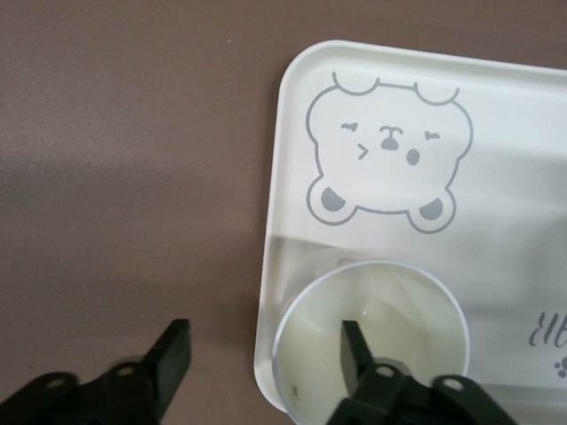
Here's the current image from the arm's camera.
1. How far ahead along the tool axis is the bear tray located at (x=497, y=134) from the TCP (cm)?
5.5 centimetres
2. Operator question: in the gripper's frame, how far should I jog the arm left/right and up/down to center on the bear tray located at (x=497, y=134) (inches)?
5.5 inches right, 4.3 inches up
